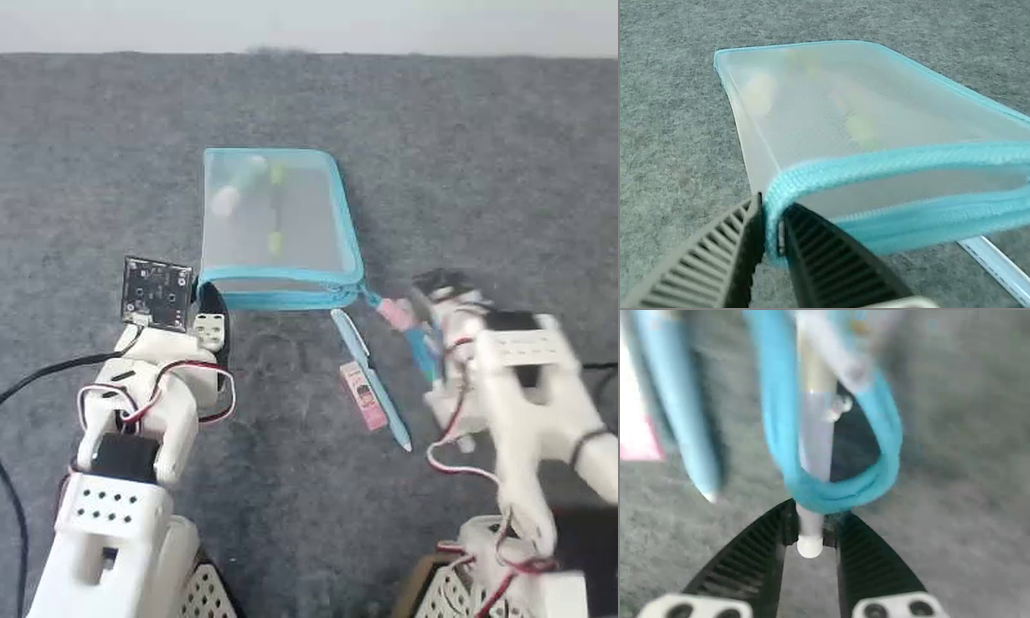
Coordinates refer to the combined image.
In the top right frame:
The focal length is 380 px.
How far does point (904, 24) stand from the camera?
1.194 ft

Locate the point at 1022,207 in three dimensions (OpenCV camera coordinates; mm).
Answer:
(79, 21, 159)

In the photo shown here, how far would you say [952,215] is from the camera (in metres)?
0.156

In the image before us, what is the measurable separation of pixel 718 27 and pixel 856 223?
290mm

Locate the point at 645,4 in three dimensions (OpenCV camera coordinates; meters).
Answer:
(-0.190, -0.159, 0.397)

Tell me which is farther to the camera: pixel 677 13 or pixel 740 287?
pixel 677 13

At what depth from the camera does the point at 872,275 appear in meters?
0.091

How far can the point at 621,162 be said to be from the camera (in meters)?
0.267

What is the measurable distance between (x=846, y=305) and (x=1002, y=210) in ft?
0.331

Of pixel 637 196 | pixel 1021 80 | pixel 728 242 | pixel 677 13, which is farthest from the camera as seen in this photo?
pixel 677 13

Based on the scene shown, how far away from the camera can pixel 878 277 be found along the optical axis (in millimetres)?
89

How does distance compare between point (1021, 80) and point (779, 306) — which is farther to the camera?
point (1021, 80)

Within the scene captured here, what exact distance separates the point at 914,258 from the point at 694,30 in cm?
28.9

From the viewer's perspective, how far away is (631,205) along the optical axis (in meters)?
0.245

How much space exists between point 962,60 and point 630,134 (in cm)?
27.0

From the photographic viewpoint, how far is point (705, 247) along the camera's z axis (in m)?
0.102

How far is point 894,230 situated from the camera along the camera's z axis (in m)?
0.152
